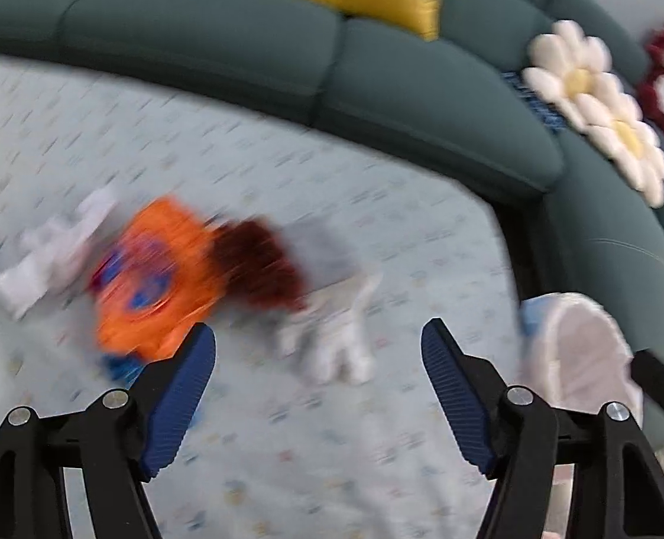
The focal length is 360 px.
[request] Between the point at (233, 181) and the point at (413, 191), what's closest to the camera?
(a) the point at (233, 181)
(b) the point at (413, 191)
[reply] (a)
[request] Between the point at (133, 109) and the point at (78, 178), which is further from where the shot was taken?
(a) the point at (133, 109)
(b) the point at (78, 178)
[reply] (a)
[request] What's the camera's distance to the point at (349, 531)?
(a) 0.23 m
(b) 0.96 m
(c) 0.47 m
[reply] (a)
[request] The point at (464, 49) closer than 2 m to the lens?
(a) No
(b) Yes
[reply] (b)
[request] depth from camera for the point at (529, 85)
(a) 4.68 m
(b) 1.04 m
(c) 2.83 m
(d) 1.72 m
[reply] (b)
